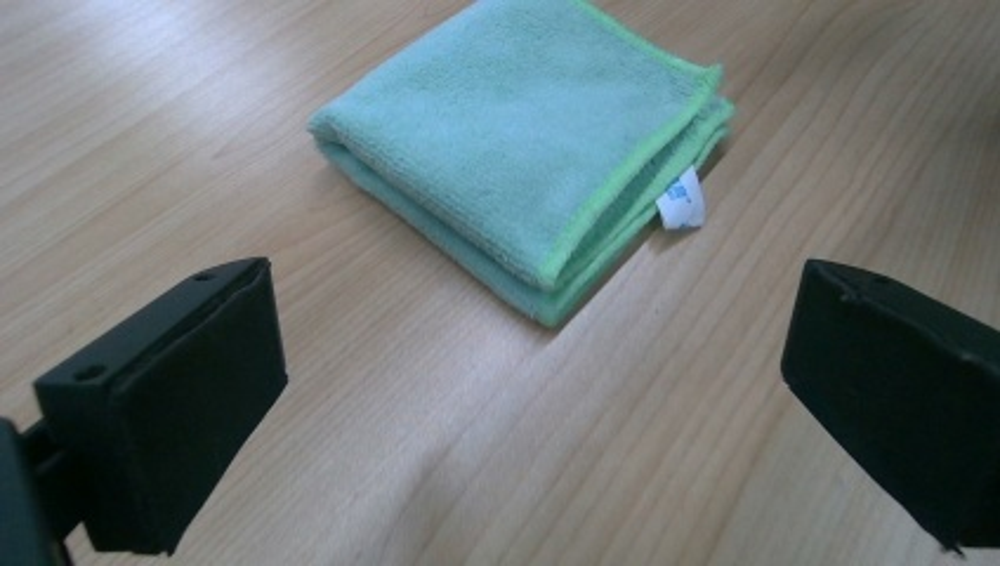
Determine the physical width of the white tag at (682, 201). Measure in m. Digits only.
0.016
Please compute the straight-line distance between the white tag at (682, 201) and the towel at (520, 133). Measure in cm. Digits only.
6.4
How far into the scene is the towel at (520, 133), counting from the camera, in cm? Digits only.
18.3
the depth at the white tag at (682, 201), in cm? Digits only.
18.4
